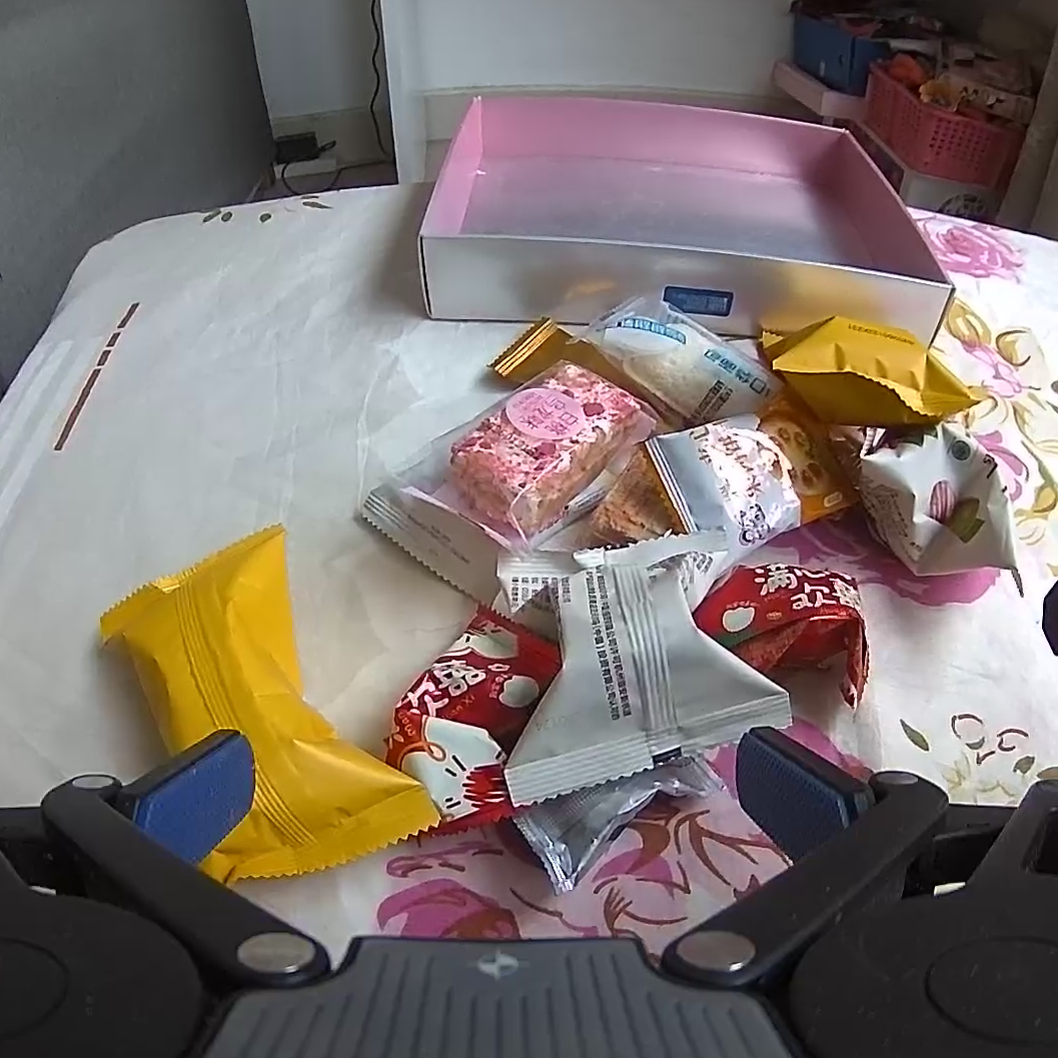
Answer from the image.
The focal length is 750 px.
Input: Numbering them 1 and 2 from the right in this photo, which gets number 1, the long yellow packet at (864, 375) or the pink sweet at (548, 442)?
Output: the long yellow packet
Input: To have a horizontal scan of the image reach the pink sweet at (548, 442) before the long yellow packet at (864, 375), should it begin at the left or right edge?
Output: left
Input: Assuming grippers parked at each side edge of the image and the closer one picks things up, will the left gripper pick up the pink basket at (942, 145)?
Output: no
